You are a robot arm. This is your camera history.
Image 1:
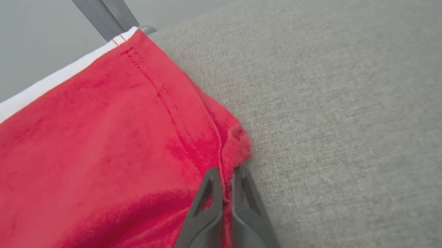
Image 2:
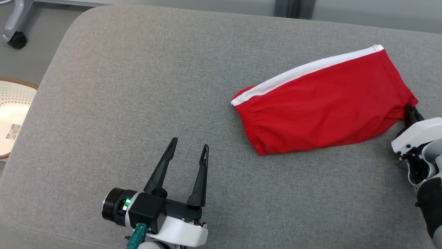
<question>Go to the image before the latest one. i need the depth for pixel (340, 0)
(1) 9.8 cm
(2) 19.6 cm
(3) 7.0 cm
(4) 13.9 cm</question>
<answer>4</answer>
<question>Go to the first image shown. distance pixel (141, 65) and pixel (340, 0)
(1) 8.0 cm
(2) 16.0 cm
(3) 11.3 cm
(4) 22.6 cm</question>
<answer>3</answer>
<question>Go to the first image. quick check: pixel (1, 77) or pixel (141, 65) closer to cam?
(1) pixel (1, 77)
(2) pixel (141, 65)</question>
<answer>2</answer>
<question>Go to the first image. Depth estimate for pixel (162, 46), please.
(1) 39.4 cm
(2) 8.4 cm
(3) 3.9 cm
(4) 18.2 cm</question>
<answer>4</answer>
